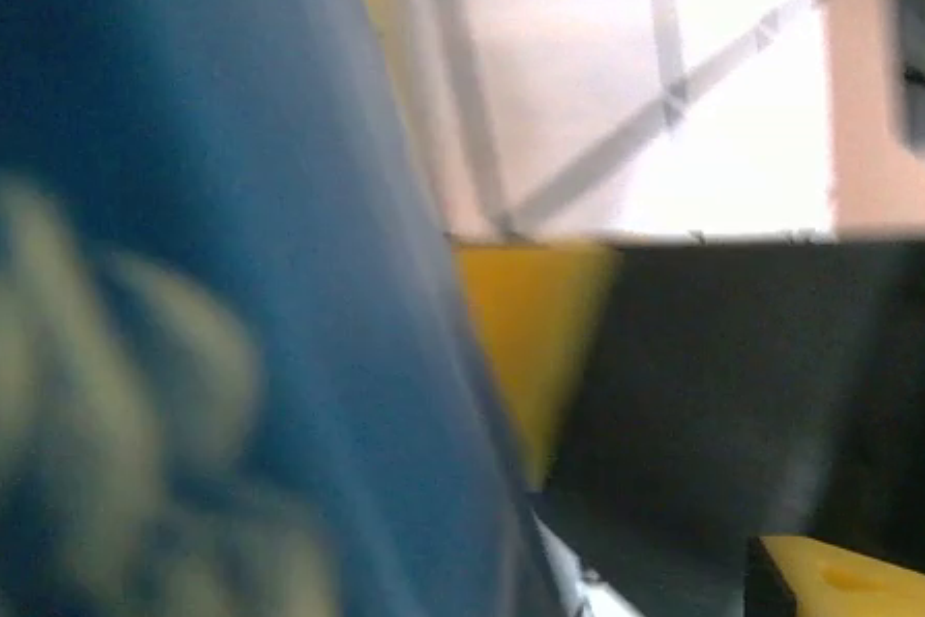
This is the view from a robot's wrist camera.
If the black book near (750,419) were turned to face the yellow book near (532,336), would it be facing to the right or left in the photo?
Answer:
left
In the camera image, which one lacks the other on its right side: the black book near (750,419) or the yellow book near (532,336)?
Answer:
the black book
